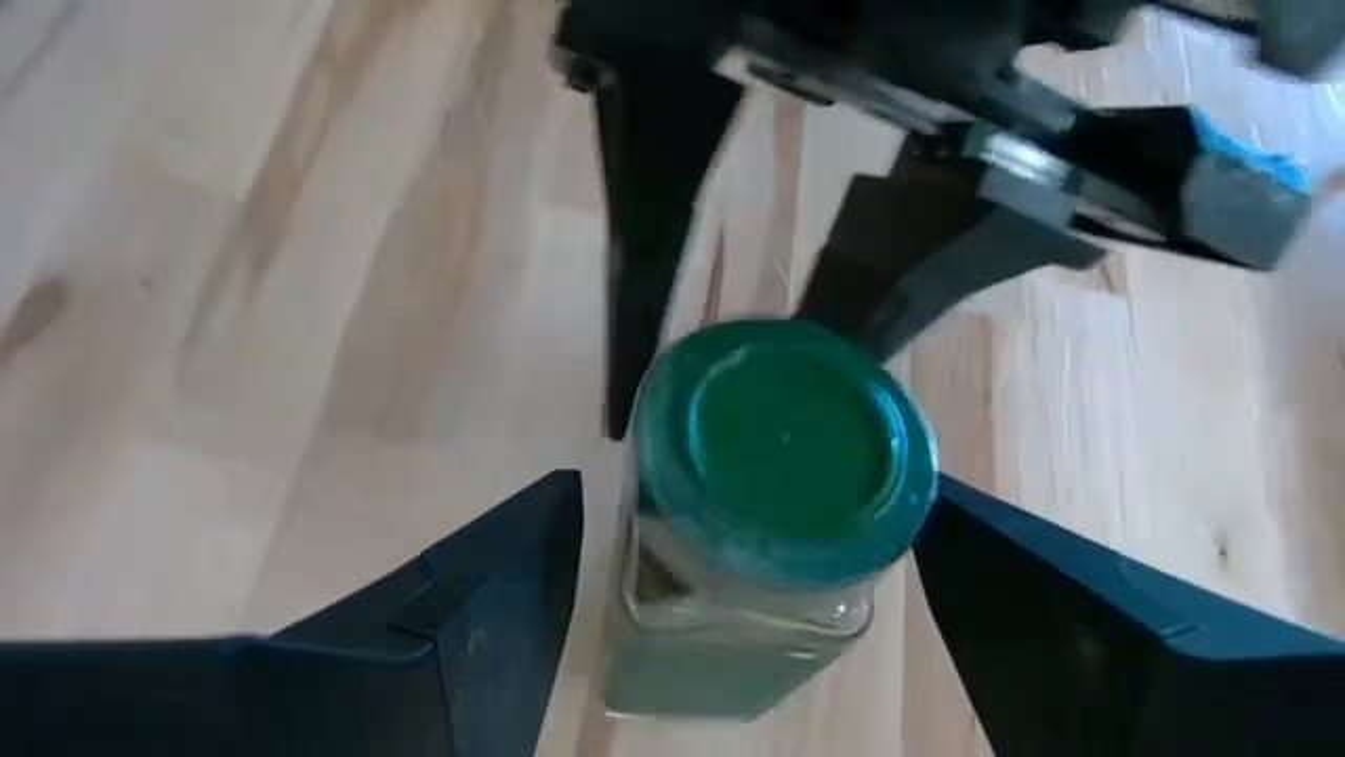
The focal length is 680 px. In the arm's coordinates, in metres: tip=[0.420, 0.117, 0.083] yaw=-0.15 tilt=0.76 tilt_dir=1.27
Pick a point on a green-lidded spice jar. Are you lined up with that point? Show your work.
Green-lidded spice jar: at (782, 455)
Spot straight below the gripper: (750, 498)
Error right in the picture ≈ 0.001 m
Error up in the picture ≈ 0.002 m
Picture right, in the arm's axes = (cos(yaw), sin(yaw)) = (cos(-0.15), sin(-0.15)) = (0.989, -0.149)
Picture up, in the arm's axes = (-sin(yaw), cos(yaw)) = (0.149, 0.989)
Move = error right · picture right + error up · picture up = 0.001 · (0.989, -0.149) + 0.002 · (0.149, 0.989) = (0.001, 0.002) m
New position = tip + move = (0.420, 0.117) + (0.001, 0.002) = (0.421, 0.119) m
Length of the move = √(0.001² + 0.002²) = 0.002 m
Lined up (within 0.02 m)? 0.002 < 0.02, so yes
